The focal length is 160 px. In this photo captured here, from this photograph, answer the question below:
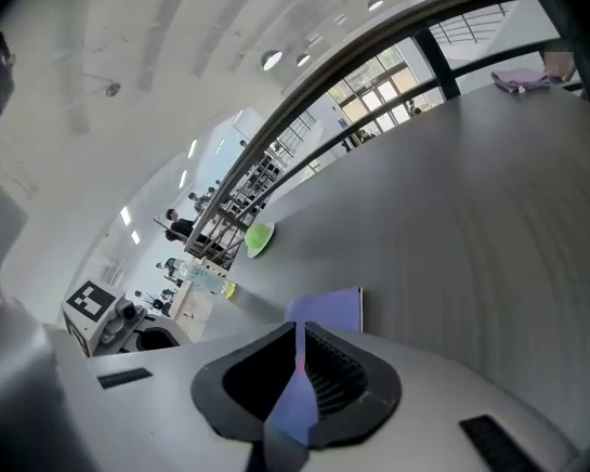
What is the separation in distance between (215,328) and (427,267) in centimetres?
63.6

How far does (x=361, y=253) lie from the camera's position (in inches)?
10.02

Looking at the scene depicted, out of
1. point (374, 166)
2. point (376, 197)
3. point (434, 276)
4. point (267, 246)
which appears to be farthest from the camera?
point (267, 246)

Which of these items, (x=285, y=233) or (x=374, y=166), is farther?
(x=285, y=233)

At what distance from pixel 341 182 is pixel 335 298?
0.328 m

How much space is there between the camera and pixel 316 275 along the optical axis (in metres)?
0.308

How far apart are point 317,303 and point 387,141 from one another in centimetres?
45.2

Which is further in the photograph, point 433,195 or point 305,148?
point 305,148

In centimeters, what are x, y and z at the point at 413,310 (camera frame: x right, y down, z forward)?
(13.2, 8.2, 14.8)

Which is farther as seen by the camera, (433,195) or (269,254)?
(269,254)

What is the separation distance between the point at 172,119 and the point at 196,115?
1.936ft

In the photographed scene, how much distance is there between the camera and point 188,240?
189.5 cm

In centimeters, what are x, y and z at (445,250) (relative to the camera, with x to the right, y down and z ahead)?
(17.8, 1.5, 15.2)

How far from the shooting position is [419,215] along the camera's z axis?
0.206m

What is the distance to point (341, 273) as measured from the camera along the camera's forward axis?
264 millimetres

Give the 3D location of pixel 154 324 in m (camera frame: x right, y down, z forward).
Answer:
(-0.198, 0.121, 0.169)

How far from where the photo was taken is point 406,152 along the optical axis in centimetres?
30.1

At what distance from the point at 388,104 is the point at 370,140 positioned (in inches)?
6.41

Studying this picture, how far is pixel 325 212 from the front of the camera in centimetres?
41.2

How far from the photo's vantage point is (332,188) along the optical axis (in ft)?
1.484

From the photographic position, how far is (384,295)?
0.608 ft

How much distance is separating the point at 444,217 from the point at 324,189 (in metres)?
0.355

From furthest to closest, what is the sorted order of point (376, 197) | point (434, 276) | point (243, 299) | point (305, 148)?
point (305, 148) > point (243, 299) > point (376, 197) > point (434, 276)
